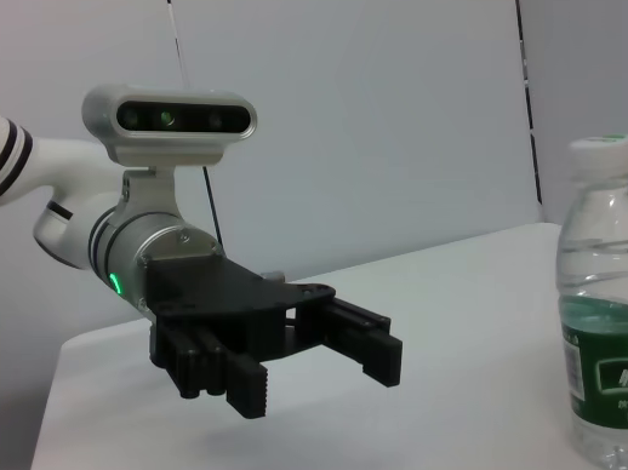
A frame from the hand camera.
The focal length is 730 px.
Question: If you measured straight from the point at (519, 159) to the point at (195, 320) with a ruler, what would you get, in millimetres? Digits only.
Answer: 667

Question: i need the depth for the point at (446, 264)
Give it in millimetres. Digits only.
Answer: 818

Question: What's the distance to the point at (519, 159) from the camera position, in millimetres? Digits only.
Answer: 906

